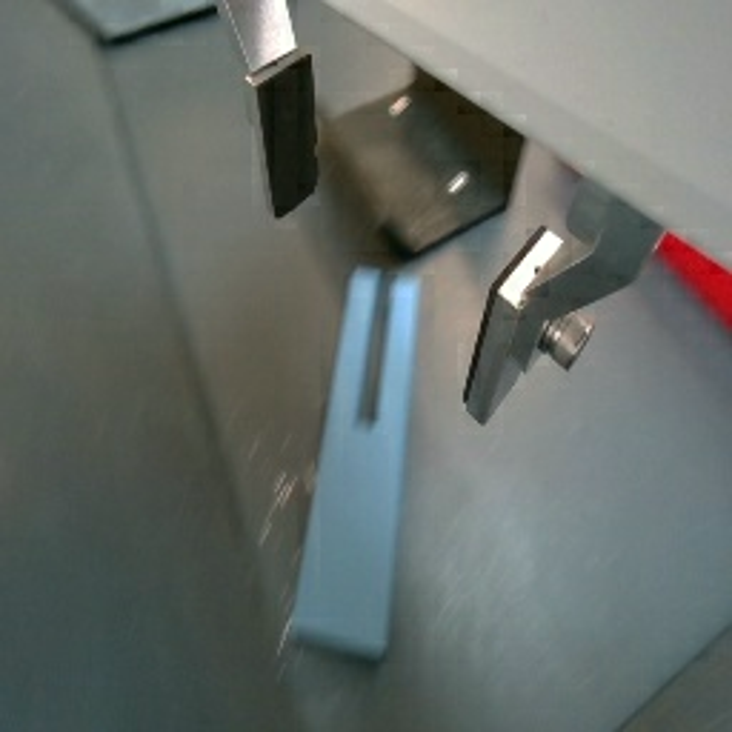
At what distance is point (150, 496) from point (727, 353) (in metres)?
0.313

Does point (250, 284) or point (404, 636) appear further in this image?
point (250, 284)

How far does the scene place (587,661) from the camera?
0.190 meters

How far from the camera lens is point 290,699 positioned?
185 millimetres

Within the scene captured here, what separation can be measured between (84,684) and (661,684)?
0.221 meters

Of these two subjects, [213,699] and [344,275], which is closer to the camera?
[213,699]

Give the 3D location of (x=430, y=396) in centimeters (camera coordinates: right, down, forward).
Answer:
(4.0, 1.2, 24.6)

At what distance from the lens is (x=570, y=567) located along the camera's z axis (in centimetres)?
20.6

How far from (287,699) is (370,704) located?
0.035 m

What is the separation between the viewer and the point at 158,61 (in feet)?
1.270

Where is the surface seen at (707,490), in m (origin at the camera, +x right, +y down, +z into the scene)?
(0.176, 0.047, 0.222)

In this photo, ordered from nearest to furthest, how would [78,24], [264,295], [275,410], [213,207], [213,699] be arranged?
1. [213,699]
2. [275,410]
3. [264,295]
4. [213,207]
5. [78,24]

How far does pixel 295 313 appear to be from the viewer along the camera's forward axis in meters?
0.270

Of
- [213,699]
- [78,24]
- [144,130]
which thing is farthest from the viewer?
[78,24]

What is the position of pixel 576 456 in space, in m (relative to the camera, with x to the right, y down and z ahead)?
(0.113, 0.035, 0.230)

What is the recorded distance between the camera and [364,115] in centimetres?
34.1

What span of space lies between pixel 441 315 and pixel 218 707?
0.617ft

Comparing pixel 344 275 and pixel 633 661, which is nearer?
pixel 633 661

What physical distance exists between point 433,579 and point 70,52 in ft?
1.308

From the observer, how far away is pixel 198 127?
34.8 cm

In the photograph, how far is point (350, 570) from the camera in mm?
192

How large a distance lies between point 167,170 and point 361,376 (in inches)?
8.00

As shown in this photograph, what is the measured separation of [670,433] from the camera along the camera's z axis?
23.5 cm
